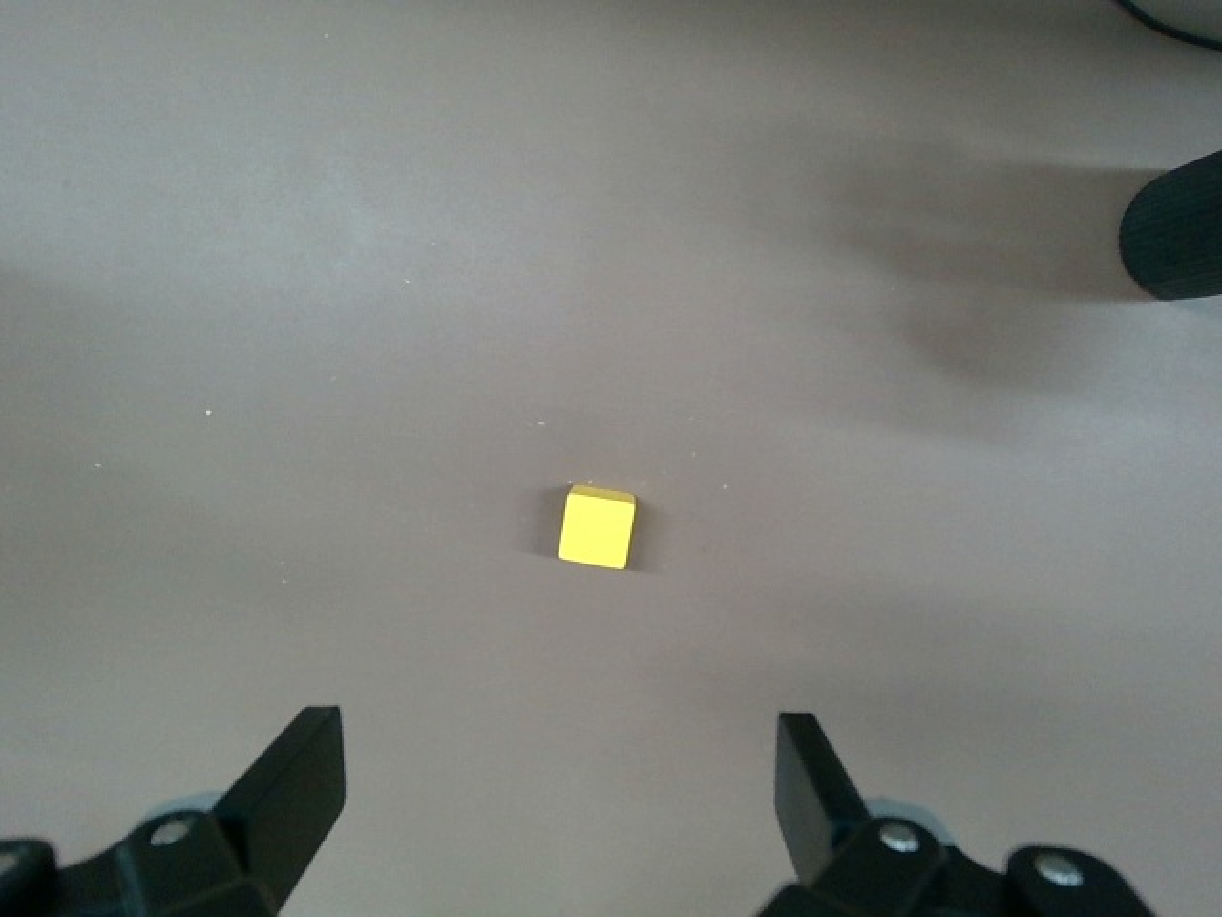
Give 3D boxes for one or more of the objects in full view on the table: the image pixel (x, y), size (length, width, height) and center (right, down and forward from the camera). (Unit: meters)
yellow cube: [596, 526], [0.052, 0.050, 0.050], [-0.010, 0.049, 0.558] m

